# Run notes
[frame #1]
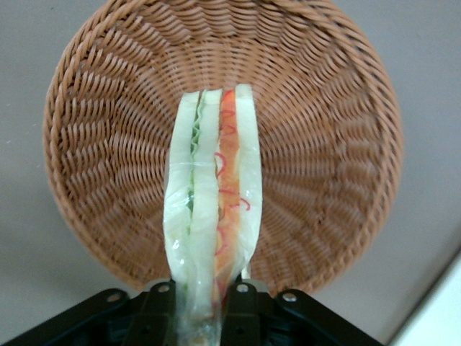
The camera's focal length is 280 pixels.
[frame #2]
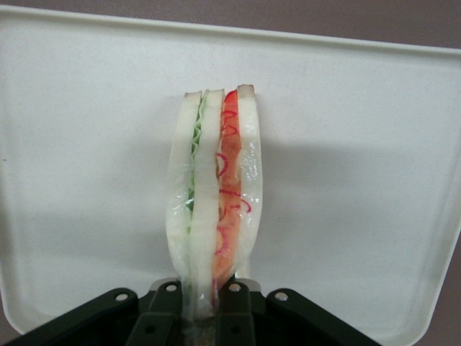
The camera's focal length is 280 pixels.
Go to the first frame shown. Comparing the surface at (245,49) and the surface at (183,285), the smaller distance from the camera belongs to the surface at (183,285).
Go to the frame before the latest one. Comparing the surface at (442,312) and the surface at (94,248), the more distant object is the surface at (442,312).
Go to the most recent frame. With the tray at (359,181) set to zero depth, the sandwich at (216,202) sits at -98 mm.
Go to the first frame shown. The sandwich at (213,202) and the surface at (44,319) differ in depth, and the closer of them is the sandwich at (213,202).
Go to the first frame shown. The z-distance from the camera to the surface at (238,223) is 128 mm.
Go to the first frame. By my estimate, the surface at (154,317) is 92 mm from the camera.
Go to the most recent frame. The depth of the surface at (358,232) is 240 mm.
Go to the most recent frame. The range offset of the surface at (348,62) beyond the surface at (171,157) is 59 mm.
